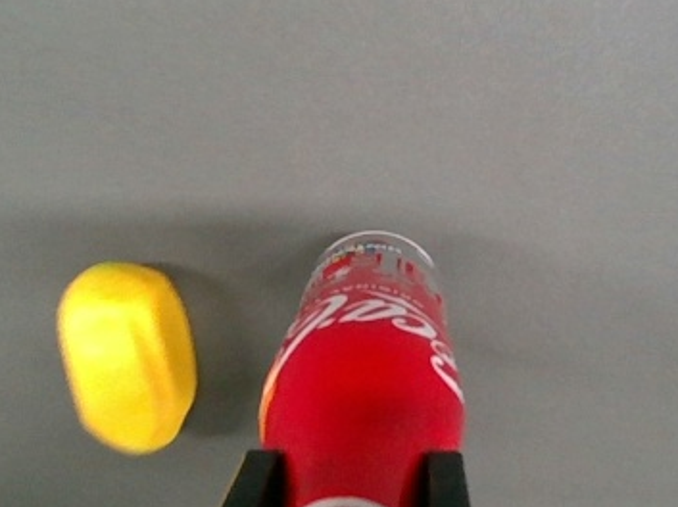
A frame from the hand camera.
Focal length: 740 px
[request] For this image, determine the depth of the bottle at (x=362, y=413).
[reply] 14.4 cm
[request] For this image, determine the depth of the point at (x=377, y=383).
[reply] 15.1 cm
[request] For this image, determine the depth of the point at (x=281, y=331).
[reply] 32.9 cm
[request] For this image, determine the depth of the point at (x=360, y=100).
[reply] 30.3 cm
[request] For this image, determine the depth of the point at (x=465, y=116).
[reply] 30.2 cm
